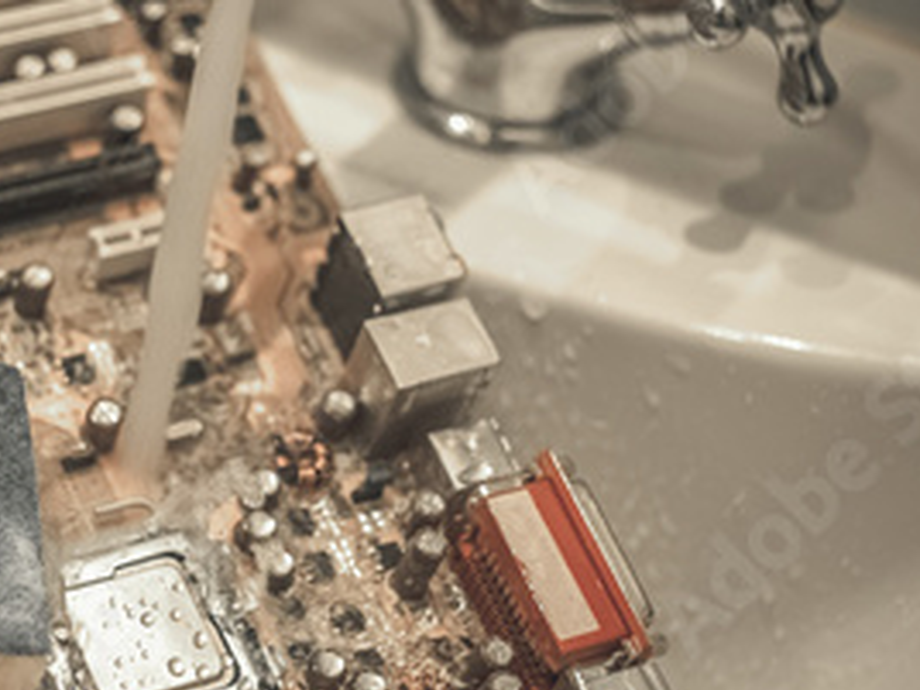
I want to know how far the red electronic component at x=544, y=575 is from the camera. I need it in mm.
711
